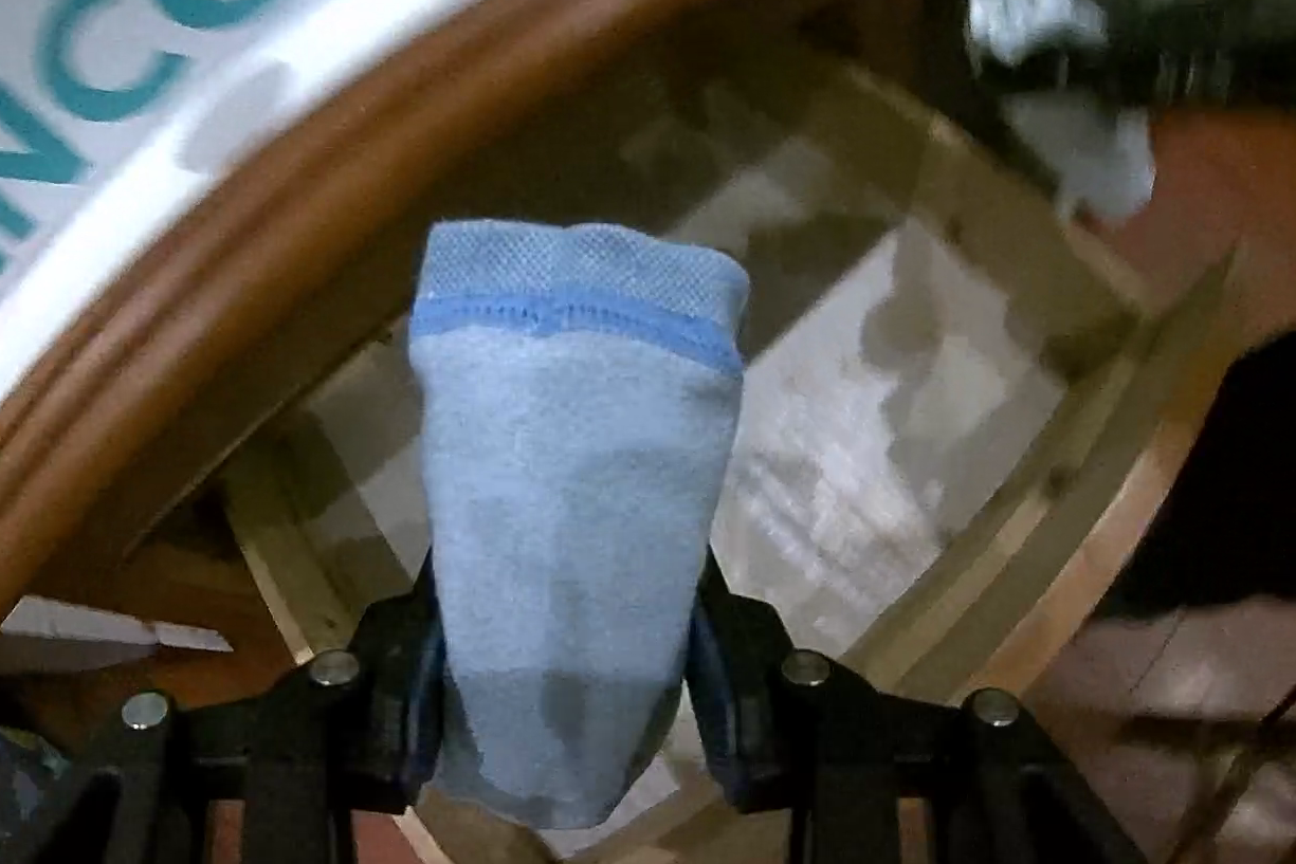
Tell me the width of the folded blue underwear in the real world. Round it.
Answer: Close to 4 centimetres.
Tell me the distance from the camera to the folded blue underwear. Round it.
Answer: It's roughly 9 centimetres from the lens.
